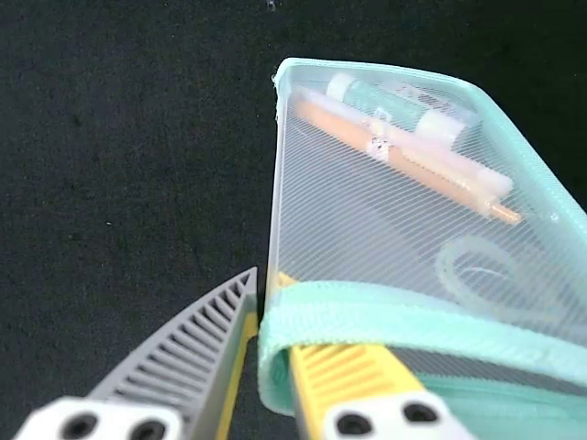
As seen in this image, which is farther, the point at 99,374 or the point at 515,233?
the point at 99,374

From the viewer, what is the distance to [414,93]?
252 mm

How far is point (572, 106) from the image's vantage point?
0.262m

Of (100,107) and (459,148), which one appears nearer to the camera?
(459,148)

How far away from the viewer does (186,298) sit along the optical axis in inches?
10.46

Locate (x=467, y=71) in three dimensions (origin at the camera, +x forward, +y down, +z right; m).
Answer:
(0.264, -0.091, 0.116)

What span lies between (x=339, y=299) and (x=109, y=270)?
0.675 feet

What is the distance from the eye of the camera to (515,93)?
26.3cm

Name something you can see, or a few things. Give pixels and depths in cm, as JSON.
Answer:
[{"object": "orange pencil", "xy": [404, 160], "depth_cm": 22.3}]

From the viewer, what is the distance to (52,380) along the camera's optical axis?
0.269m

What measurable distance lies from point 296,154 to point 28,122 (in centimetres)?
18.2

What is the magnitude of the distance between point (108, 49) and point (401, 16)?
18.9 cm

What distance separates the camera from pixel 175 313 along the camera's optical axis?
0.265 meters

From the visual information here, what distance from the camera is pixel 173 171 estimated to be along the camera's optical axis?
26.8 cm

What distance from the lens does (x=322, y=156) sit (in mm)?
226

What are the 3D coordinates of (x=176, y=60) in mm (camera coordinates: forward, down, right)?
(270, -100, -69)

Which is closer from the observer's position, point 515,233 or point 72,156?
point 515,233

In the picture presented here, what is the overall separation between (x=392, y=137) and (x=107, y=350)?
0.218m
